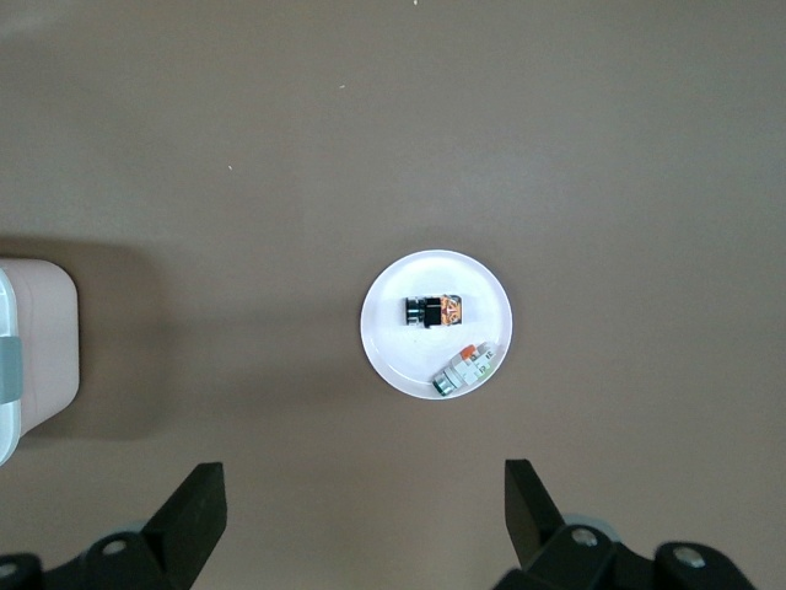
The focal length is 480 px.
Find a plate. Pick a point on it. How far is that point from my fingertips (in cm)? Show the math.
Where the fingertips would meet: at (364, 470), depth ≈ 16.4 cm
Plate: at (408, 355), depth ≈ 59.7 cm
Forward = object depth - fingertip depth = 59.7 - 16.4 = 43.3 cm
Right of the fingertips ≈ 2.6 cm
Down from the fingertips ≈ 1.4 cm
Total distance = √(forward² + right² + down²) = √(43.3² + 2.6² + 1.4²) = 43.4 cm
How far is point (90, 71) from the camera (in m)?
0.570
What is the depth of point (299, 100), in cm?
56.9
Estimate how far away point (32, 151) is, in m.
0.582
